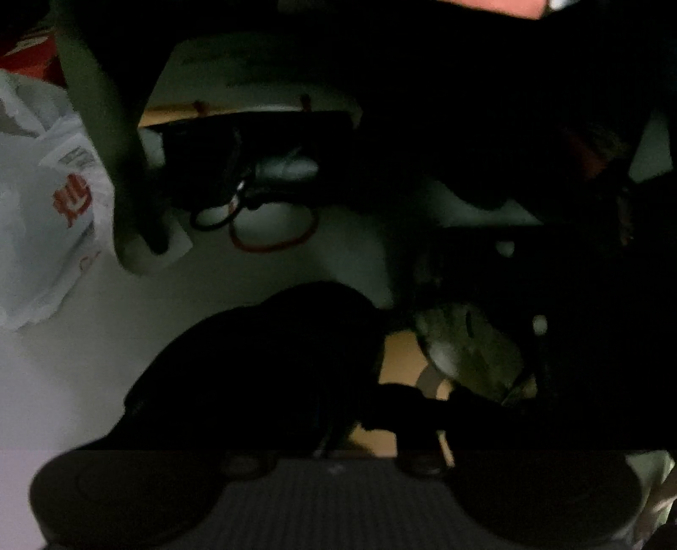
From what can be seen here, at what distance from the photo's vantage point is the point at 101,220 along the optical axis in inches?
8.50

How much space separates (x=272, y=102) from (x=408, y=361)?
235 mm

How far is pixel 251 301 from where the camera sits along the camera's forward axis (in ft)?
0.837

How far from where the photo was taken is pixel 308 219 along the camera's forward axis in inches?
11.42

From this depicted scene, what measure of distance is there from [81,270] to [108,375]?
0.364 ft

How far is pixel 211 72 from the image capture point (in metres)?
0.199

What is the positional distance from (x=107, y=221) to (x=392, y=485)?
29.0 cm

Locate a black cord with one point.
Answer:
[216,220]

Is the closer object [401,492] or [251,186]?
[401,492]

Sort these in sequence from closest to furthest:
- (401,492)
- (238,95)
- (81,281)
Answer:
(401,492) → (238,95) → (81,281)

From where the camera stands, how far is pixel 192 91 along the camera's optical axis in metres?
0.189

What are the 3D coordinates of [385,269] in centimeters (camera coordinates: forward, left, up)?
(28.5, -4.5, 2.6)

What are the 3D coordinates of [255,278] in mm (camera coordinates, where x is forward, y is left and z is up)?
(262, 69, 17)

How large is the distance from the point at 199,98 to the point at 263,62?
70mm

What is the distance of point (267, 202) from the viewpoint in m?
0.288

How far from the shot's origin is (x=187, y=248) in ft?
0.854

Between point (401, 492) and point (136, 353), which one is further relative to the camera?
point (136, 353)

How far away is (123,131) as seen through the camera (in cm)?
15.6
